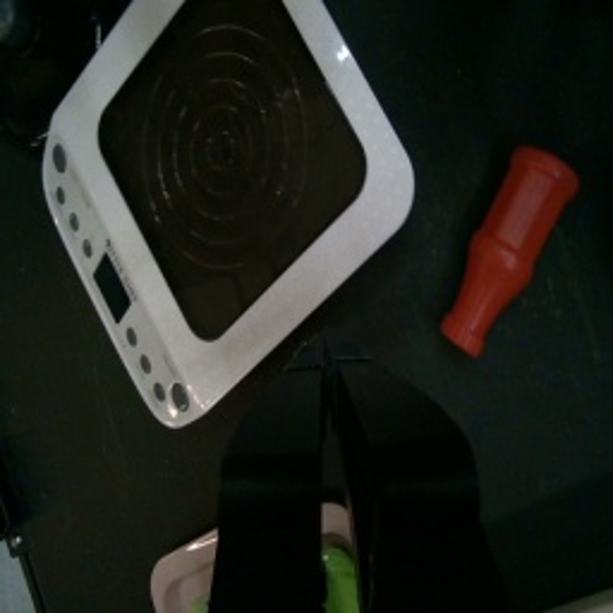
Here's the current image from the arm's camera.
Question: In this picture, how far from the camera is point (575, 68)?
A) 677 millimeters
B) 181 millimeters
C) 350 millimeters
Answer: B) 181 millimeters

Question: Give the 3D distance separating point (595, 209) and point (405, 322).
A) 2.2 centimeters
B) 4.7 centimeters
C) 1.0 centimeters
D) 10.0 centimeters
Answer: D) 10.0 centimeters

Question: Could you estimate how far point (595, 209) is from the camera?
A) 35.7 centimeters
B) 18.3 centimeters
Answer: B) 18.3 centimeters

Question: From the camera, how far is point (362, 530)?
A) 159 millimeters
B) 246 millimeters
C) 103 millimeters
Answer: C) 103 millimeters

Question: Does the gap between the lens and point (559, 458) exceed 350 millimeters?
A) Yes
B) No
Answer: B) No

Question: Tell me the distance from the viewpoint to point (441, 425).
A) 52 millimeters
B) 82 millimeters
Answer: B) 82 millimeters

